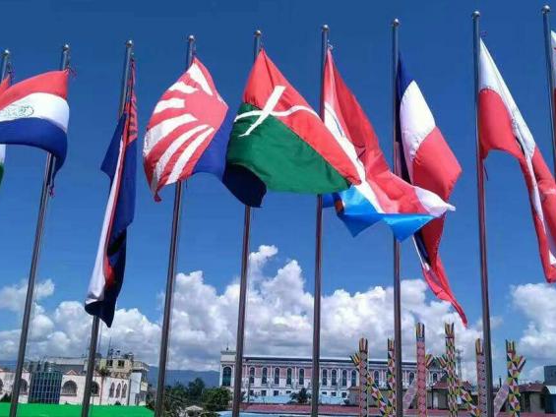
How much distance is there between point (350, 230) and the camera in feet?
39.2

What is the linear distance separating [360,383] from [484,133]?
71.0 feet

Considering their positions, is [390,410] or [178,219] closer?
[178,219]

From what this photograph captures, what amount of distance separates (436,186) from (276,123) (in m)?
3.06

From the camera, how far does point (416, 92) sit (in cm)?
1336

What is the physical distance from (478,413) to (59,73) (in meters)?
21.9

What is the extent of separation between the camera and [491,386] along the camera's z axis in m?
11.6

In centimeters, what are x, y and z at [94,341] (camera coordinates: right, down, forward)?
(-335, 245, 1294)

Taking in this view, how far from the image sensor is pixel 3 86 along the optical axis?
14238mm

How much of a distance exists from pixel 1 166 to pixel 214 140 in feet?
15.9

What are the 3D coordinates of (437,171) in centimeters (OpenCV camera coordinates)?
(287, -67, 1233)

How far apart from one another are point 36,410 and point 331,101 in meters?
30.0

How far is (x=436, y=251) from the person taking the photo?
40.3ft

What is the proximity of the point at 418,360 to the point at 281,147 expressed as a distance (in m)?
20.1

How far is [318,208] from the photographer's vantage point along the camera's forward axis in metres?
13.0

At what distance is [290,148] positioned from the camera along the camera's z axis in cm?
1196

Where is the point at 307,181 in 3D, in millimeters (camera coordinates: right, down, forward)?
(498, -455, 11624)

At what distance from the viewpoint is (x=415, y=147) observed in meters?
12.7

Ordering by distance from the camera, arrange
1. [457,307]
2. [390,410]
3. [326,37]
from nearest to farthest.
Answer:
[457,307] → [326,37] → [390,410]

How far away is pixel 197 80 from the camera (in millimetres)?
13180

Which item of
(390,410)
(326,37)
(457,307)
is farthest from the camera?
(390,410)

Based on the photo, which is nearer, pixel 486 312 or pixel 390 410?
pixel 486 312

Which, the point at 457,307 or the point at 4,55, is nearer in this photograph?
the point at 457,307
